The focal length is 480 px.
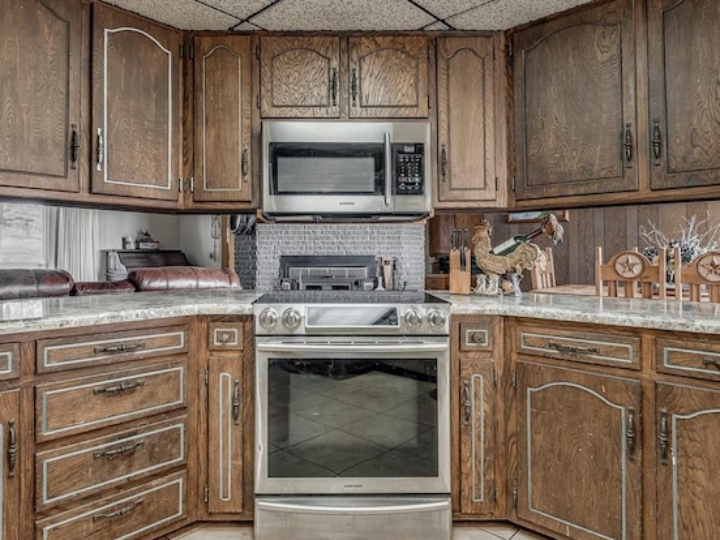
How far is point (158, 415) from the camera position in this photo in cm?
175

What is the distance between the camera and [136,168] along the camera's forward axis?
7.07ft

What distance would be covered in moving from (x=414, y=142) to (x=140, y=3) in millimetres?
1356

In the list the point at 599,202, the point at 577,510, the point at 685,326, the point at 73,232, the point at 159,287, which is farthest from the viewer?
the point at 73,232

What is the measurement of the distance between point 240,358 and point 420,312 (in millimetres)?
723

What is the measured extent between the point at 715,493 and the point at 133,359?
74.3 inches

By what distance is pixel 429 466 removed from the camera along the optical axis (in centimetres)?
182

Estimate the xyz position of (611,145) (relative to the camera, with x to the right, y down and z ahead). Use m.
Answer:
(1.06, -0.53, 2.05)

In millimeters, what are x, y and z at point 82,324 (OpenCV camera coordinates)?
(-906, 176, 1525)

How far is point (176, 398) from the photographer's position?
1794 mm

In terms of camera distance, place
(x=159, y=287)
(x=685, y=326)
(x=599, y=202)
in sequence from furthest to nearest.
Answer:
(x=159, y=287) > (x=599, y=202) > (x=685, y=326)

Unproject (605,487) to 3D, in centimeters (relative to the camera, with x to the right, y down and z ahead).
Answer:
(83, 73, 164)

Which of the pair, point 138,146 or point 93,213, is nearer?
point 138,146

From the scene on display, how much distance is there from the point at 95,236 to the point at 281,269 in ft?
20.7

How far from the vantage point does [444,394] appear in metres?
1.82

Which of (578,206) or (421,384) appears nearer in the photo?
(421,384)

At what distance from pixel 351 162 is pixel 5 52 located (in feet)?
4.71

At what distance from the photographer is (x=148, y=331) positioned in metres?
1.71

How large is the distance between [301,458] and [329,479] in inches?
5.1

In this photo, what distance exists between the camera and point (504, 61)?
2.34m

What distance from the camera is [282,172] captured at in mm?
2224

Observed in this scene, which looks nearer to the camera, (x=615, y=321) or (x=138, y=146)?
(x=615, y=321)

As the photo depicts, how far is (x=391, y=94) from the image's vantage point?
90.9 inches
